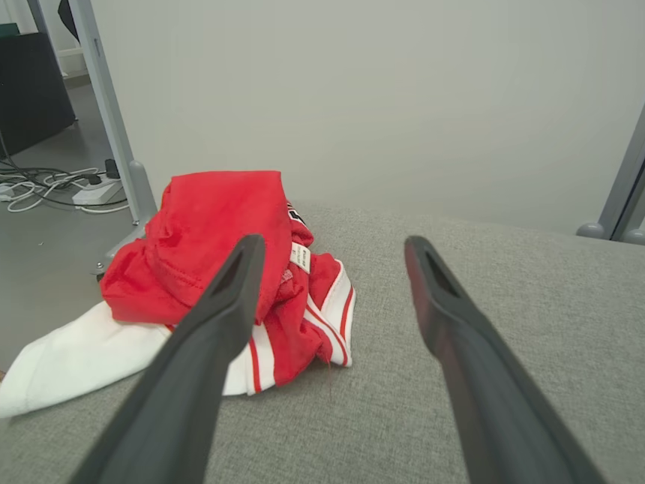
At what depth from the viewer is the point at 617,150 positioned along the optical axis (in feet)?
1.70

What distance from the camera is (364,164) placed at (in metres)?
0.69

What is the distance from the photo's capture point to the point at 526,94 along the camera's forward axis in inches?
20.69

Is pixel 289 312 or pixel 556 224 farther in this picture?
pixel 556 224

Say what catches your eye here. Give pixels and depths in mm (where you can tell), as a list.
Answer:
- metal-framed bench [96, 82]
- dark equipment cabinet [10, 89]: 1496 mm

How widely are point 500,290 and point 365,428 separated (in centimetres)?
15.5

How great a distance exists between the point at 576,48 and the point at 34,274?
1249mm

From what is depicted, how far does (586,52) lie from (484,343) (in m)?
0.59

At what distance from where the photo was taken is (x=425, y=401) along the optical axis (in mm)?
211

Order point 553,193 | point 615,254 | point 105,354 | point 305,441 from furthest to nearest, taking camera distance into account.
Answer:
point 553,193, point 615,254, point 105,354, point 305,441

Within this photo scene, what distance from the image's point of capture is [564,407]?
0.654 feet

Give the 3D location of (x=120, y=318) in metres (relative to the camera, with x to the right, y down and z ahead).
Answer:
(-0.140, 0.053, 0.266)

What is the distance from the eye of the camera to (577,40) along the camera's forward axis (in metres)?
0.47

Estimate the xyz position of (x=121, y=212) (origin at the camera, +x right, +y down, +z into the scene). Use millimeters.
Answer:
(-634, -93, 1193)

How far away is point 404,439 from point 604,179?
0.57m

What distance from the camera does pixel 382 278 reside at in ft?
1.00

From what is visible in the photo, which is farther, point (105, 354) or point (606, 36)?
point (606, 36)

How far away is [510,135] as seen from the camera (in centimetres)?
56.4
